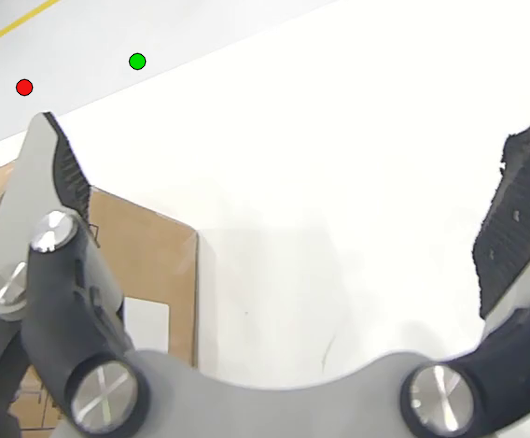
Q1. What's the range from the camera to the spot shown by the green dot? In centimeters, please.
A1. 172.6

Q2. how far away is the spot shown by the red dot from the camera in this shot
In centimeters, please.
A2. 225.6

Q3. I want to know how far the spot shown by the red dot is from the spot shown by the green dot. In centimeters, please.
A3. 90.2

